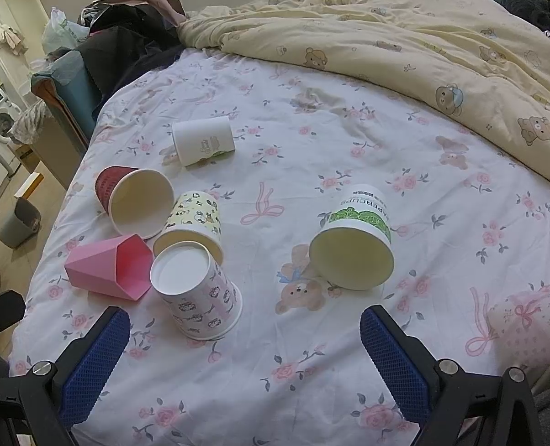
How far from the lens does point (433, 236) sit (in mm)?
254

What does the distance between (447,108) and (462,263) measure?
0.852ft

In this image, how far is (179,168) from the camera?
0.400 metres

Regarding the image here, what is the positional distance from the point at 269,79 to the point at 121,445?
2.118 feet

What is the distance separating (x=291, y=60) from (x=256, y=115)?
0.206 meters

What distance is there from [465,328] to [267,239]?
215 millimetres

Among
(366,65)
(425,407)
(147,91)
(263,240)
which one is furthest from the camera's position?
(147,91)

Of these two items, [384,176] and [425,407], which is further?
[384,176]

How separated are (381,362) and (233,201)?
27.6cm

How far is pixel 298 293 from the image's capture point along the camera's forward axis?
0.246 meters

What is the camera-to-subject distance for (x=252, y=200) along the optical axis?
1.103ft

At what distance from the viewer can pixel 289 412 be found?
174 millimetres

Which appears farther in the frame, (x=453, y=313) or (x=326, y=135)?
(x=326, y=135)

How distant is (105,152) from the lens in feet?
1.495

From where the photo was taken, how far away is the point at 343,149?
1.213 feet

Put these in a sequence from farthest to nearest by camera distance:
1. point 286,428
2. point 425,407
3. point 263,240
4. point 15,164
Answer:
point 15,164
point 263,240
point 286,428
point 425,407

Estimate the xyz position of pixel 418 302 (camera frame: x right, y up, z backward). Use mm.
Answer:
(127, -68, -216)

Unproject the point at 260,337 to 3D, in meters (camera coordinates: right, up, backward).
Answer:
(-0.011, -0.097, -0.223)

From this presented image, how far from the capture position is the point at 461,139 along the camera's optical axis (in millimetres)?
327

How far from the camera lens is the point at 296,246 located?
0.285 metres

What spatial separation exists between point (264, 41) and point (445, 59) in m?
0.411

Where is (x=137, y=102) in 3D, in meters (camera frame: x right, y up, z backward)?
(-0.325, 0.296, -0.575)
